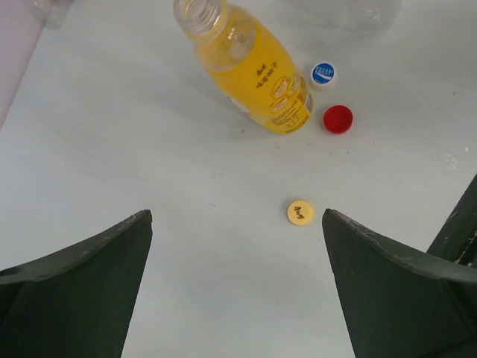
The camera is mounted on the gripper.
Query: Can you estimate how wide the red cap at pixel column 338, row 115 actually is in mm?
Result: The true width of the red cap at pixel column 338, row 115 is 32 millimeters.
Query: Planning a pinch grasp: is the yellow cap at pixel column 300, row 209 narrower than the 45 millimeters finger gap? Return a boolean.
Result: True
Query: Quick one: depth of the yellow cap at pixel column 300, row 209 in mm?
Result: The scene depth at the yellow cap at pixel column 300, row 209 is 341 millimeters.
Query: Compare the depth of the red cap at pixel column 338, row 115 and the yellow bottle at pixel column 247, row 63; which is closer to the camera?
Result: Comparing the red cap at pixel column 338, row 115 with the yellow bottle at pixel column 247, row 63, the nearer to the camera is the yellow bottle.
